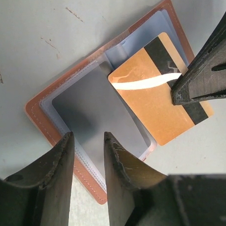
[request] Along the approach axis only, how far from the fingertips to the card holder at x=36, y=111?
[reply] Roughly 12 mm.
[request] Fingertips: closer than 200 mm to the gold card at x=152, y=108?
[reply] Yes.
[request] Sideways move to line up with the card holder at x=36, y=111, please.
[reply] Left by 36 mm.
